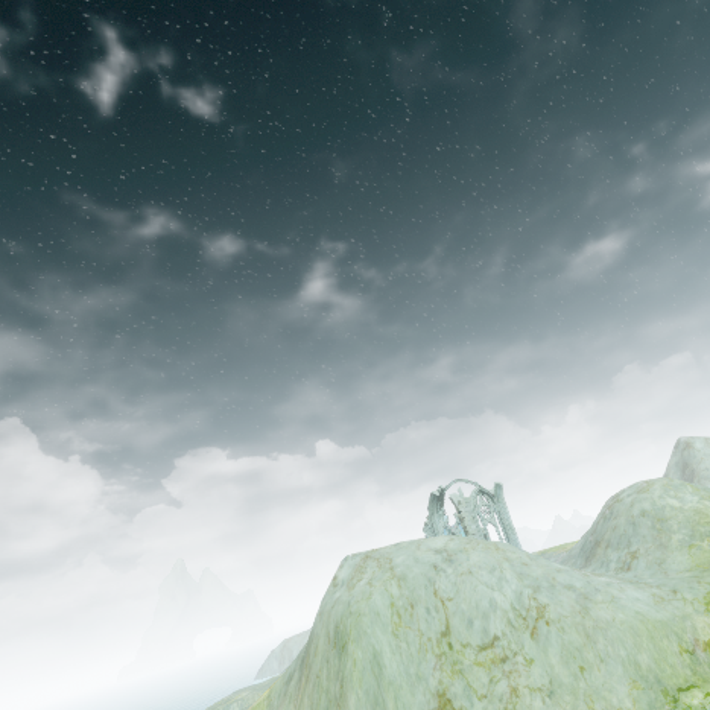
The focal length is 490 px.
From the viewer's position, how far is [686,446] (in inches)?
2524

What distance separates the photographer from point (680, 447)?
64.8 meters

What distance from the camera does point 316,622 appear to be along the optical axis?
78.6 ft

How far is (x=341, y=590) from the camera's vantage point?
23992mm

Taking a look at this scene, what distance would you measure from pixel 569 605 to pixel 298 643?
6954cm

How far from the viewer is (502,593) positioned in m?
20.0

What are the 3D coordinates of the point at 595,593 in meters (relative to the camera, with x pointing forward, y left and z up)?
(18.71, -10.20, -10.20)

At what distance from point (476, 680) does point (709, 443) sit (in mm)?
63270

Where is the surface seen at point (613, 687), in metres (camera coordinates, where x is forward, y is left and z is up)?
(15.51, -9.30, -12.04)

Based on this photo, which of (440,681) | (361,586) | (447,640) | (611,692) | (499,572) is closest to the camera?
(611,692)

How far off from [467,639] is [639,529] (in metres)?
11.5

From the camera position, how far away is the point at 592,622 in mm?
17521

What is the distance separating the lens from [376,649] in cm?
1998

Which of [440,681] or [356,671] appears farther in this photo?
[356,671]

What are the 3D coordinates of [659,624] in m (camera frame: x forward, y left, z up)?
(16.62, -11.70, -10.42)

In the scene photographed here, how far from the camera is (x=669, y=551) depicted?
21.4 m

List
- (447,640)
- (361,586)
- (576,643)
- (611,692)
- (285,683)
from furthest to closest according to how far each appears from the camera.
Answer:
(285,683) → (361,586) → (447,640) → (576,643) → (611,692)

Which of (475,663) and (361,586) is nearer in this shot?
(475,663)

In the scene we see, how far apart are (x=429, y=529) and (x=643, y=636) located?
121ft

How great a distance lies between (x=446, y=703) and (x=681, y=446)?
211 feet

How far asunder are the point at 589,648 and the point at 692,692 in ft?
11.4

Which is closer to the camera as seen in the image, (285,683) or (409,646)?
(409,646)

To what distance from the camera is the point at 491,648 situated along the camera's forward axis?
18.6 metres
